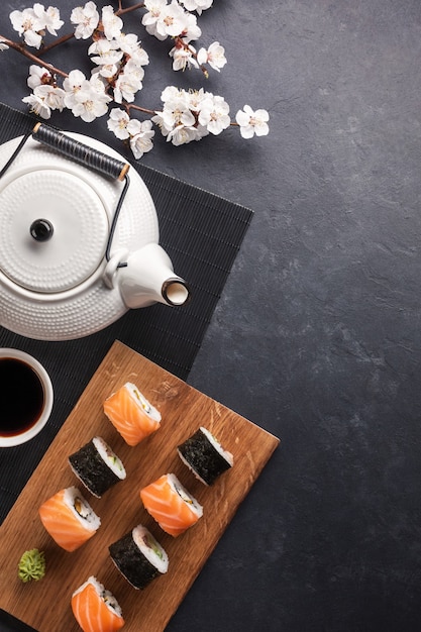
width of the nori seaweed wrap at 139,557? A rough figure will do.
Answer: 0.04 meters
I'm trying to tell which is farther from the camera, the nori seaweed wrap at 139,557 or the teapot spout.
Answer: The nori seaweed wrap
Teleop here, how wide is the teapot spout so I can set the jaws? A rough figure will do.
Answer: 0.04 meters
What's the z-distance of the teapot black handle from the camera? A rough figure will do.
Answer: 0.69 meters
